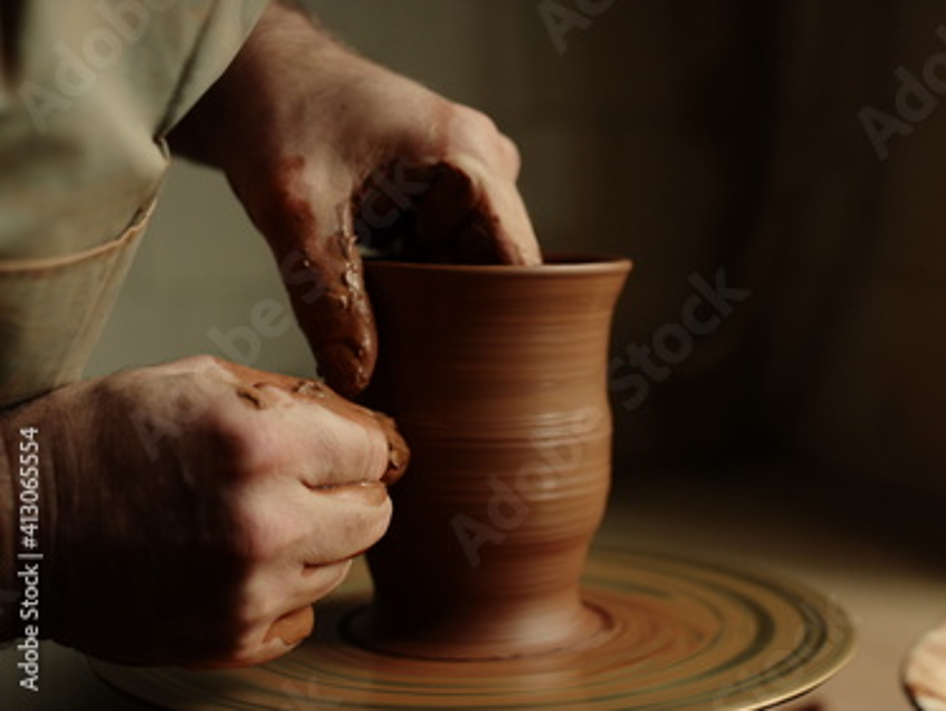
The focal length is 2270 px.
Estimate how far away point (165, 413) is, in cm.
70.0
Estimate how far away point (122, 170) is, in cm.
71.2
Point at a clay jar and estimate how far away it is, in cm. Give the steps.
Position in the image: (489, 454)
Edges: (474, 656), (509, 266)
Span in pixels = √((509 − 474)² + (656 − 266)²) = 392 px
Real span ≈ 14.3 cm
Distance from the camera = focal length × real span / span in pixels = 2270 × 14.3 / 392 = 82.8 cm
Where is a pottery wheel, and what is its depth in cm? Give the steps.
Position in the image: (618, 666)
Edges: (110, 681), (846, 628)
Span in pixels = √((846 − 110)² + (681 − 628)²) = 738 px
Real span ≈ 26.9 cm
Distance from the camera = focal length × real span / span in pixels = 2270 × 26.9 / 738 = 82.7 cm
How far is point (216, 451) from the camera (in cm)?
69.3
